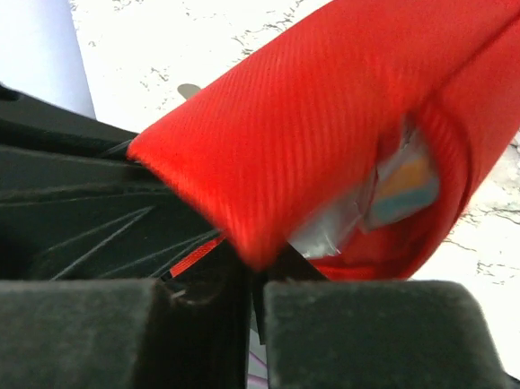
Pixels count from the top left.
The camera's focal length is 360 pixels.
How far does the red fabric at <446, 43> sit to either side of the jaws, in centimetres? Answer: The sideways correction needed to align the end effector with the red fabric at <446, 43> is 6.7 cm to the right.
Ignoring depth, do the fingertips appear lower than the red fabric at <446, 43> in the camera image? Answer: Yes.
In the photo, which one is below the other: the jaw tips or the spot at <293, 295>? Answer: The spot at <293, 295> appears below the jaw tips in the photo.
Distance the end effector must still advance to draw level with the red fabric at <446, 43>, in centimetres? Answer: The fingertips would draw level with the red fabric at <446, 43> after a forward move of 2.8 cm.
